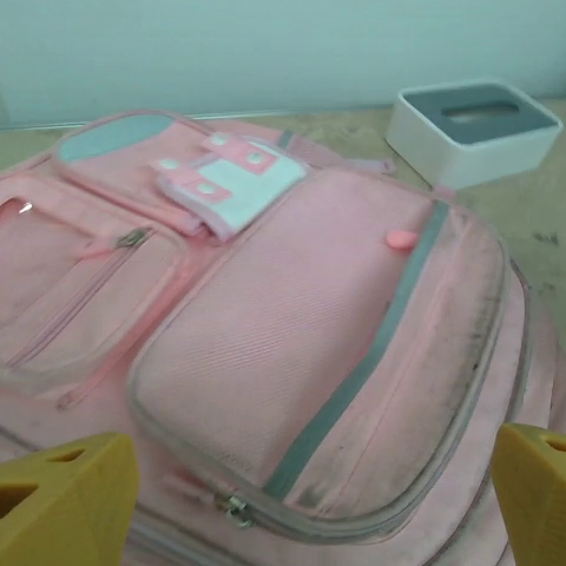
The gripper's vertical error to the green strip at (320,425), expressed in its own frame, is 7cm down.
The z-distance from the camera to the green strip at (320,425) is 19cm.
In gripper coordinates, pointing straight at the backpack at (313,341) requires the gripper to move down.
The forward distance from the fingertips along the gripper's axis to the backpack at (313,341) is 13cm.
